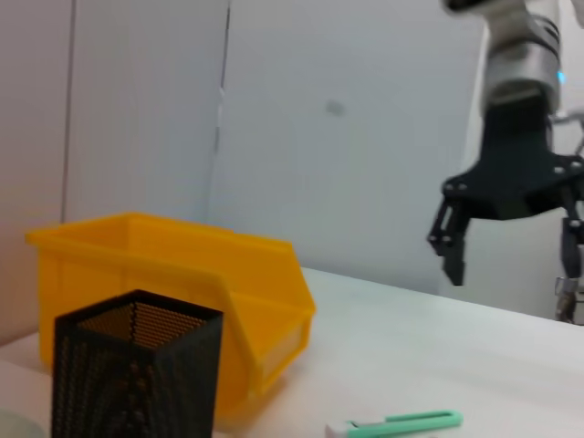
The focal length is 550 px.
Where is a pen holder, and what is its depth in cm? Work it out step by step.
Position in the image: (137, 355)
Edges: (54, 363), (218, 368)
Apparent size = sqrt((218 - 54)^2 + (368 - 363)^2) = 164 px
Actual size ≈ 9.4 cm
Depth = focal length * actual size / apparent size = 550 * 9.4 / 164 = 31.5 cm
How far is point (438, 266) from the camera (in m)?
0.86
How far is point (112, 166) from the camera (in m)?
0.65
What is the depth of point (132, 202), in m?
0.70
